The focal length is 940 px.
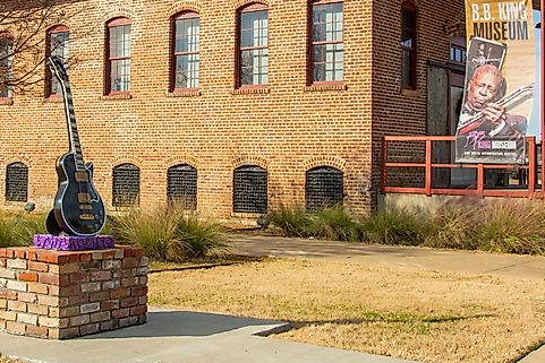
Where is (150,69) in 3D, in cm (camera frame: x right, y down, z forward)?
(-288, -264, 2200)

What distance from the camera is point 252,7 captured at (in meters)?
20.6

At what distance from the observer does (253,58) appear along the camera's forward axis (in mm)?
20668

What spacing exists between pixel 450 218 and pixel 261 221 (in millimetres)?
4011

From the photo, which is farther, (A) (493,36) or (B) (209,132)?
(B) (209,132)

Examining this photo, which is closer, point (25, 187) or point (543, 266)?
point (543, 266)

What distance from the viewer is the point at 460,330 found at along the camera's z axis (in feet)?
28.5

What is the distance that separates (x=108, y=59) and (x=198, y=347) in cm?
1637

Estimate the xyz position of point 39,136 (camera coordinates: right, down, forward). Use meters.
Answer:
(-5.99, -1.16, 23.91)

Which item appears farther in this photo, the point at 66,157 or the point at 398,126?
the point at 398,126

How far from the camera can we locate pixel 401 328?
873cm

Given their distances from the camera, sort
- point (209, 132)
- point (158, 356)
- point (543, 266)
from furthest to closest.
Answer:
point (209, 132) > point (543, 266) > point (158, 356)

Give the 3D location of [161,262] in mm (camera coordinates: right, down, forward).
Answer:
(-1614, 1184, 13728)

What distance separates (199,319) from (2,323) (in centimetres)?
186

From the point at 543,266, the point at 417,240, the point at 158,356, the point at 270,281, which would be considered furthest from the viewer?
the point at 417,240

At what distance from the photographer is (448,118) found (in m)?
22.3

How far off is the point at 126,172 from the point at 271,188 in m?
4.24

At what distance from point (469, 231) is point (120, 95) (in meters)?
9.59

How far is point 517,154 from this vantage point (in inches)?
693

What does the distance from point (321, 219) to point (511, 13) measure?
17.1ft

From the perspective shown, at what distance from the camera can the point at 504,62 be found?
1759 cm

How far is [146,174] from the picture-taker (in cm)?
2201

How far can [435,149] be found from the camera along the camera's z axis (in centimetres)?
2176
